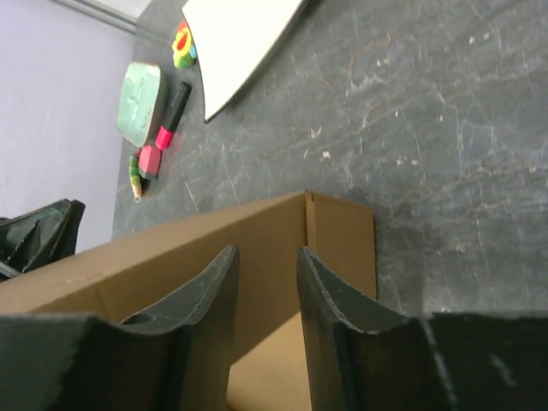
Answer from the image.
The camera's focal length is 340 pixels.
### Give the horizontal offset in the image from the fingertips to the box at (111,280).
5.2 centimeters left

